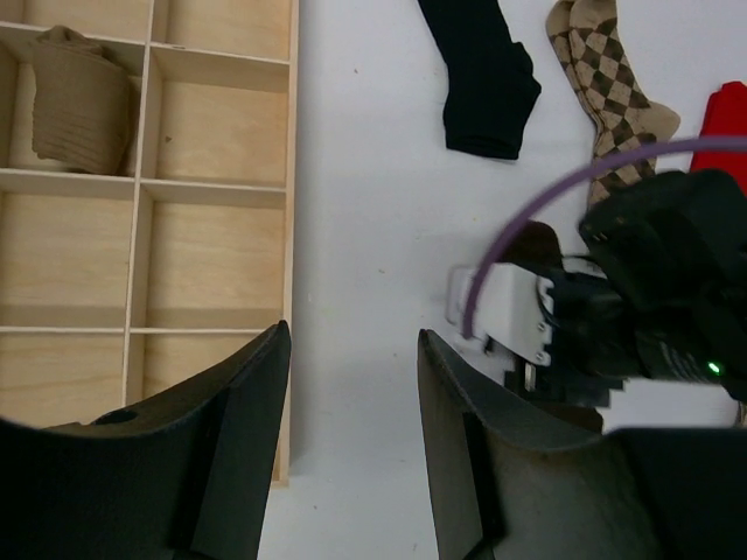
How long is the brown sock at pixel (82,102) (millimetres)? 97 millimetres
